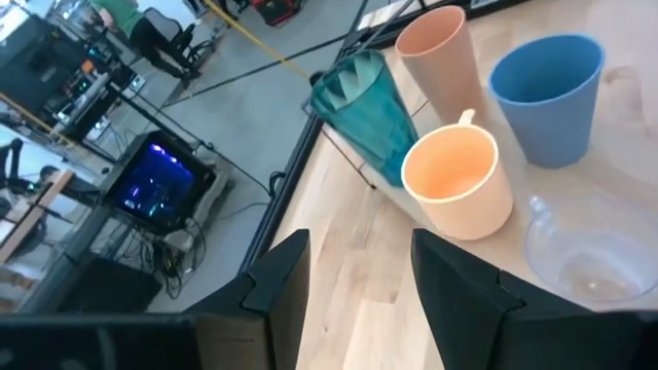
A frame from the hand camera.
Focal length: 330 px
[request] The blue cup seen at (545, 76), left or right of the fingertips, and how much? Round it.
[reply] The off-center distance of the blue cup seen at (545, 76) from the gripper centerline is 19 cm to the right.
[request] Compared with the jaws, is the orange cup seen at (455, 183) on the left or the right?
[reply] Aligning the TCP with the orange cup seen at (455, 183) requires a shift to the right.
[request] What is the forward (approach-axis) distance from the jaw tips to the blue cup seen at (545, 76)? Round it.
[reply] To be level with the blue cup seen at (545, 76), the gripper must still advance 23 cm.
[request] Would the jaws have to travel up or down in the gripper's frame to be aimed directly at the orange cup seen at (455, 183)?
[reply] In the gripper's own frame, the vertical direction toward the orange cup seen at (455, 183) is down.
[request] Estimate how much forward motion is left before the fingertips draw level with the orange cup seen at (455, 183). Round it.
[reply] The orange cup seen at (455, 183) lies ahead of the gripper tips, along the gripper axis, by 23 cm.
